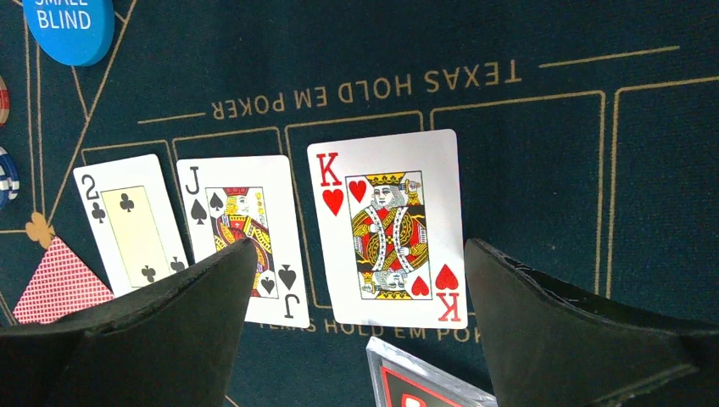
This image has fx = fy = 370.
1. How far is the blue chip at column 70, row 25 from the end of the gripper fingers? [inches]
6.8 inches
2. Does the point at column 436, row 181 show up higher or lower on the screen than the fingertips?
higher
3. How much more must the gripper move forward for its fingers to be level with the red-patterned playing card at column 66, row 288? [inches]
1.0 inches
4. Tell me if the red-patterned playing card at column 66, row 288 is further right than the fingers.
no
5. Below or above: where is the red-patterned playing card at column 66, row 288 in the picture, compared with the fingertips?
below
